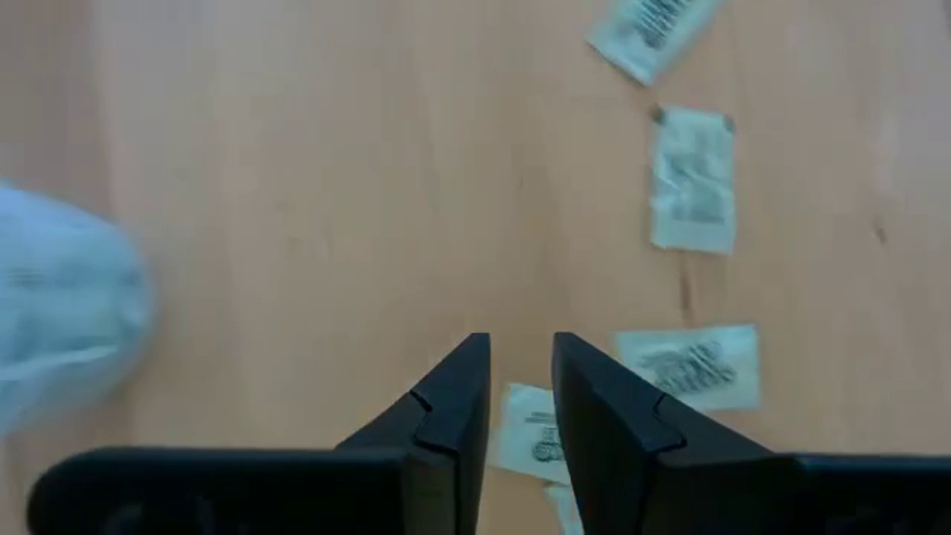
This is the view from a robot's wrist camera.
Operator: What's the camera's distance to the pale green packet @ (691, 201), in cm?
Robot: 19.9
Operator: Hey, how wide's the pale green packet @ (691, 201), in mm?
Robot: 33
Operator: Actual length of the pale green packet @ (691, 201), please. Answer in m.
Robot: 0.059
